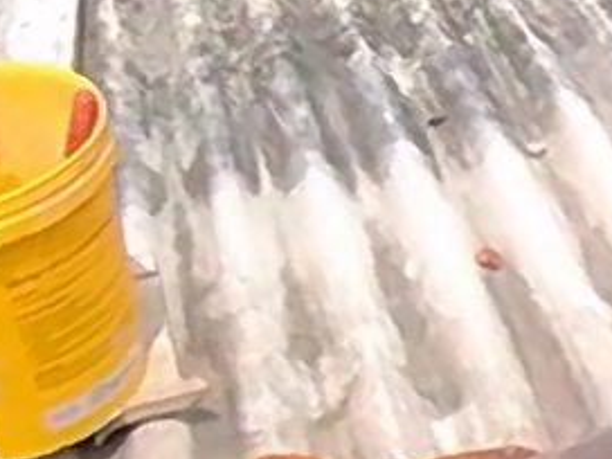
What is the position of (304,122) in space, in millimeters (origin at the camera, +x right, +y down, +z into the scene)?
(-1, -91, 1210)

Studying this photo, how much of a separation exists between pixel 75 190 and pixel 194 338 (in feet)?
0.79

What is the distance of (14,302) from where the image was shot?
0.81m

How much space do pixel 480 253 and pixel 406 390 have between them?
163 millimetres

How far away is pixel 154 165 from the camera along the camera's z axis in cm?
119.3

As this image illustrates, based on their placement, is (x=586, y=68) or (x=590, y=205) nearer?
(x=590, y=205)

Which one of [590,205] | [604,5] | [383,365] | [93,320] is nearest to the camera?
[93,320]

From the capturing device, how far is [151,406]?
35.78 inches

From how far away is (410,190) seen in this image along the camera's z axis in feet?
3.73

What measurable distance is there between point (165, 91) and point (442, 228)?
1.110ft

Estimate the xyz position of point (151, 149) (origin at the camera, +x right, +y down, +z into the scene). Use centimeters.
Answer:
(-13.1, -6.8, 120.8)

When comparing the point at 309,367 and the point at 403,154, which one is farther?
the point at 403,154

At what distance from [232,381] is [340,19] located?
52.1 centimetres

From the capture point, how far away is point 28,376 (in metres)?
0.83

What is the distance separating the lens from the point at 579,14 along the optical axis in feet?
4.32

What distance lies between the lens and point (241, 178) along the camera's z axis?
115.0 centimetres

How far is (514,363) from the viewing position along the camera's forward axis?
0.94 m

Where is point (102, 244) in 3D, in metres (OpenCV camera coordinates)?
(-0.120, 0.009, 0.835)

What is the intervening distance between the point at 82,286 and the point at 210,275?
0.750ft

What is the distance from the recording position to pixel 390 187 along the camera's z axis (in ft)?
3.74

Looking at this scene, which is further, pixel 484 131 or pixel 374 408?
pixel 484 131

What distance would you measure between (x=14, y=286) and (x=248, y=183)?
1.215 ft

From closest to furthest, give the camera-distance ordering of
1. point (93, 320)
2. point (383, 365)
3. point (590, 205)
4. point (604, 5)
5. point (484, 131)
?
1. point (93, 320)
2. point (383, 365)
3. point (590, 205)
4. point (484, 131)
5. point (604, 5)
